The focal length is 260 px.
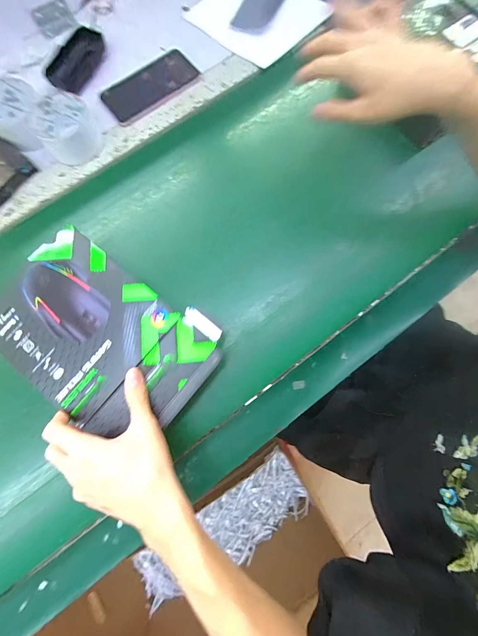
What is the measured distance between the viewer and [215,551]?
0.774 ft

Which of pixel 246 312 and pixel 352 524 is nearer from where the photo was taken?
pixel 246 312

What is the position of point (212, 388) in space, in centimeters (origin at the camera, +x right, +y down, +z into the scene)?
(-3.5, 9.1, 33.3)

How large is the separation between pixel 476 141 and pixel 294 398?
0.374 m

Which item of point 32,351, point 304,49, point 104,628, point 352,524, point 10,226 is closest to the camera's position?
point 32,351

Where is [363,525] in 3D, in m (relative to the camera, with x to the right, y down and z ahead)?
(0.468, 0.786, 0.970)

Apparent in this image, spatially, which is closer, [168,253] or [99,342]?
[99,342]

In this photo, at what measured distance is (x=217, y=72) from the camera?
41.6 cm

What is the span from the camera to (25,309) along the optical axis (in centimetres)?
28.8

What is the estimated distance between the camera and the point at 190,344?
11.51 inches

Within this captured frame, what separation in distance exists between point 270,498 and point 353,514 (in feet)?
1.229

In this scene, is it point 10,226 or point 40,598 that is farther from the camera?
point 10,226

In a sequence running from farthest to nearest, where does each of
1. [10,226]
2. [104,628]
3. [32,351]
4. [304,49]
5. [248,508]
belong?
[248,508]
[104,628]
[10,226]
[304,49]
[32,351]

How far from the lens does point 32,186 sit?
37.8cm

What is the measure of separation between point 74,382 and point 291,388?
0.252m

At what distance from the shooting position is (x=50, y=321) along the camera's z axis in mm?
287

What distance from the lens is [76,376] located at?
0.910 feet

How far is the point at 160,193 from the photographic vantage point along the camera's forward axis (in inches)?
14.80

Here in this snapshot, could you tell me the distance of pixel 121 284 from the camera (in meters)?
0.296

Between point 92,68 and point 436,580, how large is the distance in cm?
78.5

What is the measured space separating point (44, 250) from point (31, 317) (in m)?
0.081

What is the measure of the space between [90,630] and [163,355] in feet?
2.729

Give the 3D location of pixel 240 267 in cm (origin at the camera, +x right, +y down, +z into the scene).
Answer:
(0.2, -7.5, 38.4)
